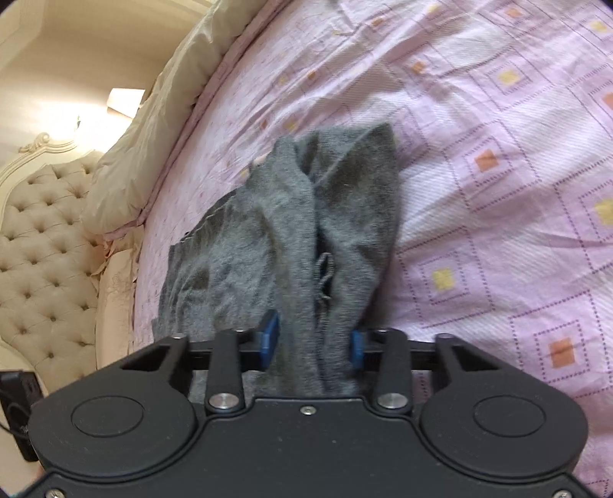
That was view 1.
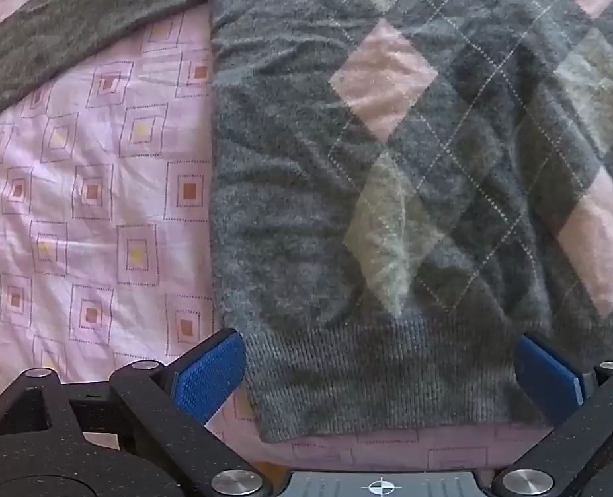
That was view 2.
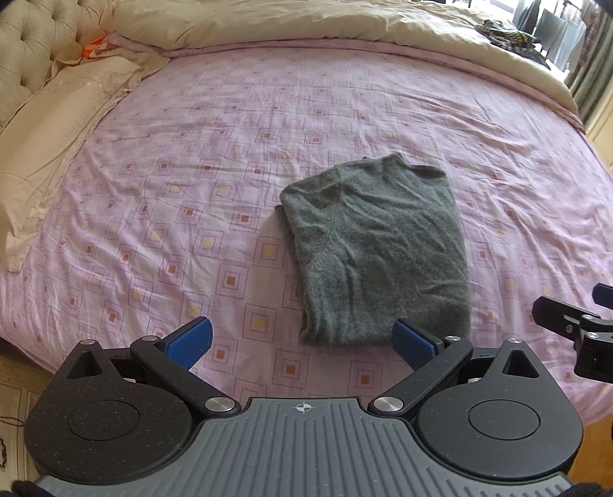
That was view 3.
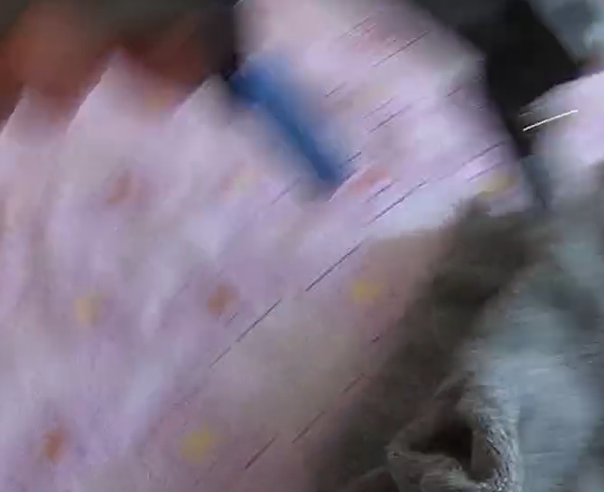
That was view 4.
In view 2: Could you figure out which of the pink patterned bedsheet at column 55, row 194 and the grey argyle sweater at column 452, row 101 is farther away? pink patterned bedsheet
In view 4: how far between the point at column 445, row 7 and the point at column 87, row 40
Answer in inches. 2.8
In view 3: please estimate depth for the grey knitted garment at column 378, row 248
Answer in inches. 11.6
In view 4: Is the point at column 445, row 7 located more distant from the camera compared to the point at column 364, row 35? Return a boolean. False
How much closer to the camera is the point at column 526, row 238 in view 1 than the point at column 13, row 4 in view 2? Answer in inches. 12.0
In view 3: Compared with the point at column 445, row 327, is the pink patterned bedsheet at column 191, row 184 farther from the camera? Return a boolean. True
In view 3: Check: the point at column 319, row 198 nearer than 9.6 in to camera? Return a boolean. False
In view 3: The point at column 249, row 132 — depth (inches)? 16.8
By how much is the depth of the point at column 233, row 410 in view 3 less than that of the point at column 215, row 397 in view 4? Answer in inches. 6.7
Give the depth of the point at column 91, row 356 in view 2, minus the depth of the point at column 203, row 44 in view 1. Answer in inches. -4.8
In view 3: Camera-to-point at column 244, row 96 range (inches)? 19.2
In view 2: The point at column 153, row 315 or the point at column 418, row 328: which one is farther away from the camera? point at column 153, row 315
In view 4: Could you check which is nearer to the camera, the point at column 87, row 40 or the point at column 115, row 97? point at column 87, row 40
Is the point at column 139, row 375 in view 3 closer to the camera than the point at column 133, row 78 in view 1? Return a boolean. True
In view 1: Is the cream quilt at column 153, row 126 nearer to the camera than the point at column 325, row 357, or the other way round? point at column 325, row 357
